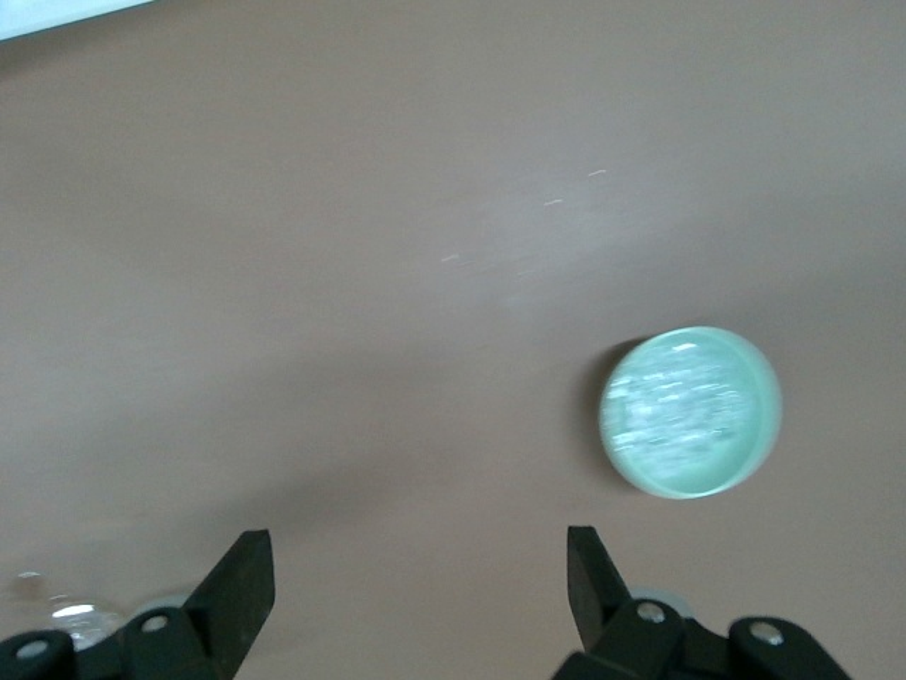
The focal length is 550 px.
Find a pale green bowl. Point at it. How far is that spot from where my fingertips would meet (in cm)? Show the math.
Where the fingertips would meet: at (420, 541), depth ≈ 16.4 cm
Pale green bowl: at (690, 403), depth ≈ 45.8 cm
Ahead = object depth − fingertip depth = 45.8 − 16.4 = 29.4 cm
Right of the fingertips ≈ 20.7 cm
Down from the fingertips ≈ -0.9 cm
Total distance = √(ahead² + right² + down²) = √(29.4² + 20.7² + (-0.9)²) = 36.0 cm
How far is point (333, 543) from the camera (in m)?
0.474
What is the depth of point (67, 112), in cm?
43.9
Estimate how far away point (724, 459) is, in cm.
45.0
